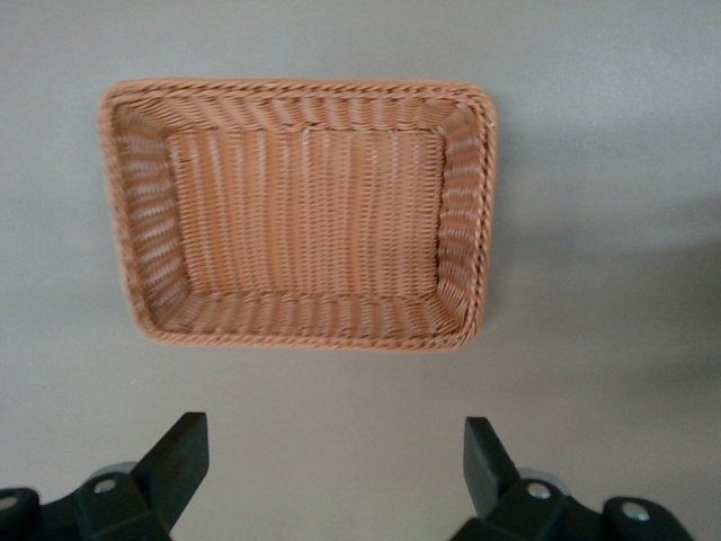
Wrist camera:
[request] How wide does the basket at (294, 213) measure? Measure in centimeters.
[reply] It measures about 24.2 centimeters.
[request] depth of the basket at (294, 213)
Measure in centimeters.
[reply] The depth is 45.1 centimeters.
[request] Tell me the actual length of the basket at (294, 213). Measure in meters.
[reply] Somewhere around 0.343 meters.
